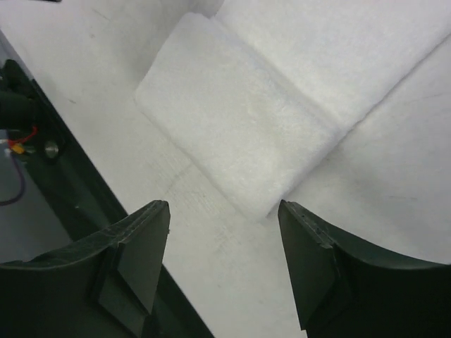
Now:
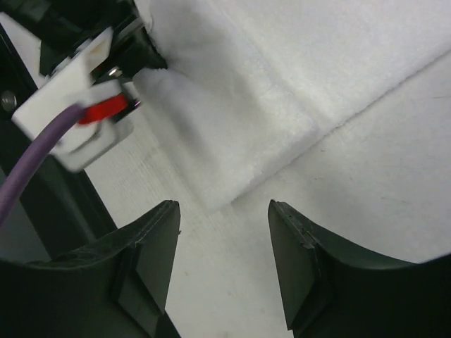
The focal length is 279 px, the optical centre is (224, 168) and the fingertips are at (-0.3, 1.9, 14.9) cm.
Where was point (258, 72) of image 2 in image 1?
[271, 91]
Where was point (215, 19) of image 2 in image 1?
[228, 47]
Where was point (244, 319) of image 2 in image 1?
[277, 325]
